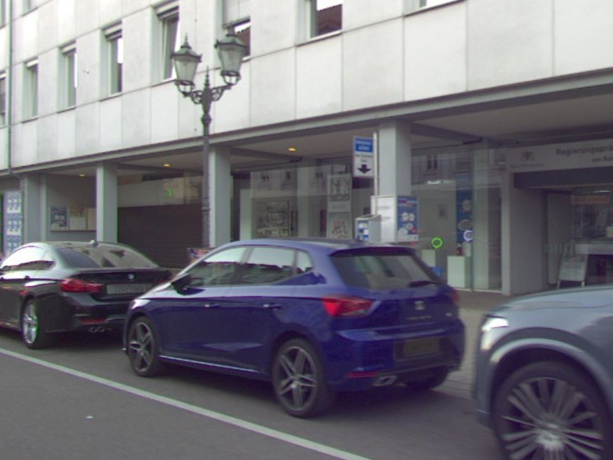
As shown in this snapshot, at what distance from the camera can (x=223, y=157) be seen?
61.6 feet

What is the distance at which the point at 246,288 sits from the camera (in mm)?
6512

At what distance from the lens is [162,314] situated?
745cm

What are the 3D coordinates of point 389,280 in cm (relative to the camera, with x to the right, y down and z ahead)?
(70, 41, 596)

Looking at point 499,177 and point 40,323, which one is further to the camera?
point 499,177

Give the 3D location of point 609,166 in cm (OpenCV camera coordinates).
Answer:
(568, -115, 1268)

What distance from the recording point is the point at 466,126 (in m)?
14.1

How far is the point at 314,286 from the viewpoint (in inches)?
233

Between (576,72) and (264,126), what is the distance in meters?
7.84

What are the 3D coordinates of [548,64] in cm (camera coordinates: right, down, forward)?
(371, -248, 1053)

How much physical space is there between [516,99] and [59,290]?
23.7ft

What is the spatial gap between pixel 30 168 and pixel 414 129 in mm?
17846

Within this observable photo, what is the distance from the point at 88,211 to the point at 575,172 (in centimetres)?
2099

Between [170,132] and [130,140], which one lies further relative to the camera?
[130,140]

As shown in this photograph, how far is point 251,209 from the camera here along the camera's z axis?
22.3 meters

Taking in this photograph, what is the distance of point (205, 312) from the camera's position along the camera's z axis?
686 centimetres

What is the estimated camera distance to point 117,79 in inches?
912

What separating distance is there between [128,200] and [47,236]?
309 cm

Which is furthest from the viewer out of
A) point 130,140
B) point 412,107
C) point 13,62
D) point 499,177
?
point 13,62

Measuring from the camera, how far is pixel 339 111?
14.3 metres

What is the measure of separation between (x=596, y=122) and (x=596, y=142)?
380 mm

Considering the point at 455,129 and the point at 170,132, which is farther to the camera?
the point at 170,132

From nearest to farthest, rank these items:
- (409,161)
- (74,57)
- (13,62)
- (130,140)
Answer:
1. (409,161)
2. (130,140)
3. (74,57)
4. (13,62)
